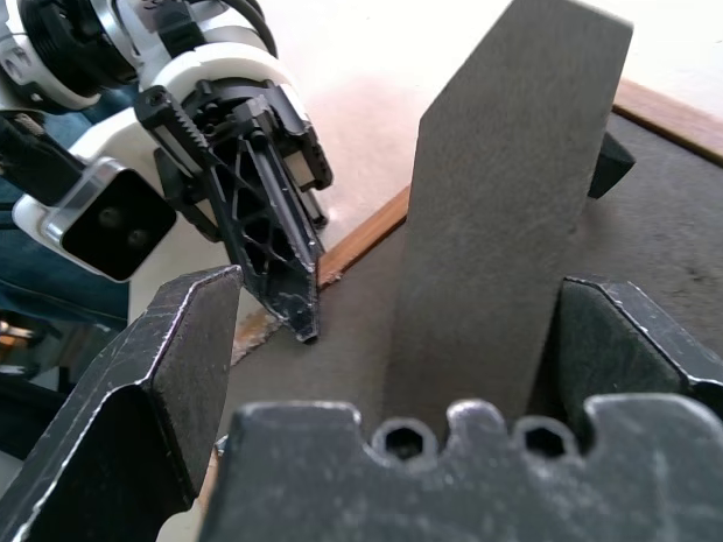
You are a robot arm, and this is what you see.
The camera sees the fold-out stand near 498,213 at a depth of 4 in.
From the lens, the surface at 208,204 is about 7 in away.
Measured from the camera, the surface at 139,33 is 8 in away.
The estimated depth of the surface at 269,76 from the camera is 7 in.
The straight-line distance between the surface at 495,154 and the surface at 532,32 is 1 in.
